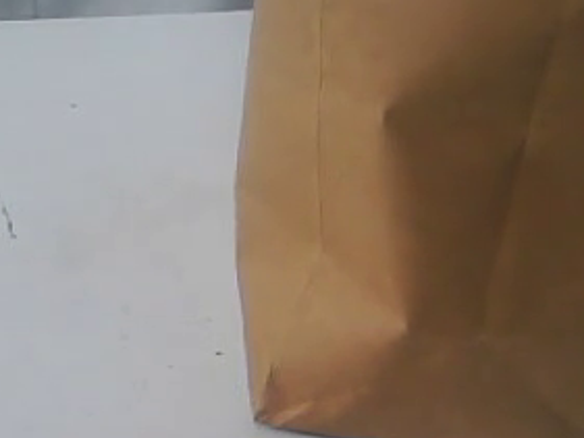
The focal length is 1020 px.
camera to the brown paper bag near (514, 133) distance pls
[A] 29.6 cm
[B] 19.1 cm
A
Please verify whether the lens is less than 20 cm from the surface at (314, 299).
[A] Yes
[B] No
B
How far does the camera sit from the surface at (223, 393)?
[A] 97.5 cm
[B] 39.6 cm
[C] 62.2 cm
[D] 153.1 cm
B
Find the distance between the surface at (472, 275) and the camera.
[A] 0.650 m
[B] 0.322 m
B
